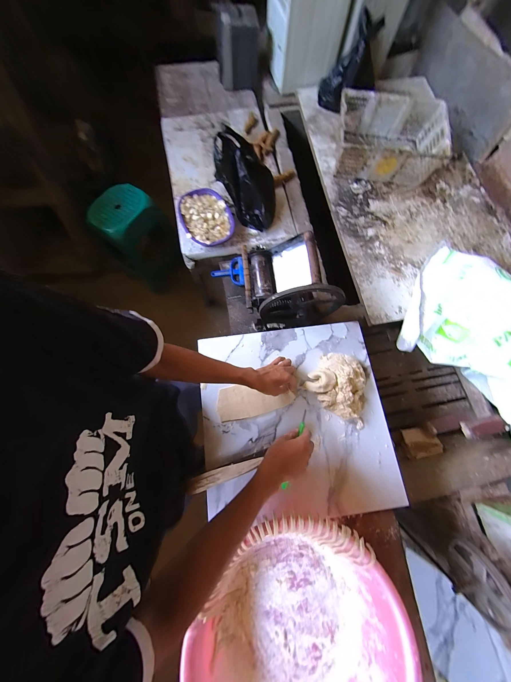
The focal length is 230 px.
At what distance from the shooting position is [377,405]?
644 millimetres

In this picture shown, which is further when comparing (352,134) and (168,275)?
(168,275)

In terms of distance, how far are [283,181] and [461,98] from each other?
991mm

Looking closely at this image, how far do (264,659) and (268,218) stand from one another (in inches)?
52.58

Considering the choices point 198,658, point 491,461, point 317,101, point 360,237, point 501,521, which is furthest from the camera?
point 317,101

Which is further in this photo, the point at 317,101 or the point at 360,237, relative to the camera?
the point at 317,101

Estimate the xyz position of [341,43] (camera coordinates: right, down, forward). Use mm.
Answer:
(422, -1462, 1124)

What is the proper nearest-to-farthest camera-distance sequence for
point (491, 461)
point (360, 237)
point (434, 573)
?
point (491, 461) → point (360, 237) → point (434, 573)

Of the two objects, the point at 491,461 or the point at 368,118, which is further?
the point at 368,118

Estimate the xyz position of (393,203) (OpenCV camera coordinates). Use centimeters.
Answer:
(66.5, -65.9, 109.7)

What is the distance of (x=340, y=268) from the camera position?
3.303 ft

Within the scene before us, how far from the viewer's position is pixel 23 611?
0.163 metres

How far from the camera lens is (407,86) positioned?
133.3cm

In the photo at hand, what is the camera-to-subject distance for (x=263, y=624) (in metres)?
0.507

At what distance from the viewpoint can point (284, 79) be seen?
1.227 metres

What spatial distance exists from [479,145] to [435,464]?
154.6 centimetres

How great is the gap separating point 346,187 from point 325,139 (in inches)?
12.73

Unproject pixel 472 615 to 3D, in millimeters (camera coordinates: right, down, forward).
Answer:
(1134, 1431, 1192)

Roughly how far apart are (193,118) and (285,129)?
1.676 ft

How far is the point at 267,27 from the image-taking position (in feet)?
3.808

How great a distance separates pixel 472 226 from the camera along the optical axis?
1063 mm

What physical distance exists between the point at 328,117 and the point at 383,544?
1.834 m

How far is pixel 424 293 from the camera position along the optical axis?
2.872 feet
